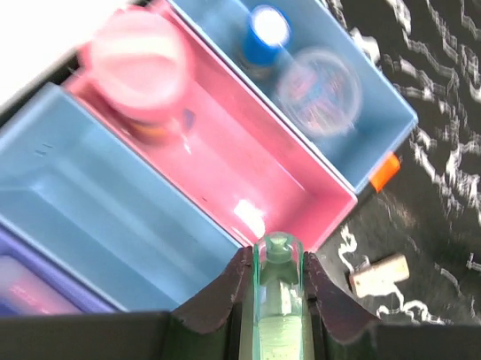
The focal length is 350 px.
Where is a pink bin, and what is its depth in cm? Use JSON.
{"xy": [233, 157], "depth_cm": 27.7}
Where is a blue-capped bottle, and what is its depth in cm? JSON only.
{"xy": [268, 32], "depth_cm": 21.4}
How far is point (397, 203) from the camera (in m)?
0.323
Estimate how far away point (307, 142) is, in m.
0.220
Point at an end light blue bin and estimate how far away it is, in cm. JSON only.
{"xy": [81, 197], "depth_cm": 25.0}
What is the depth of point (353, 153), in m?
0.275
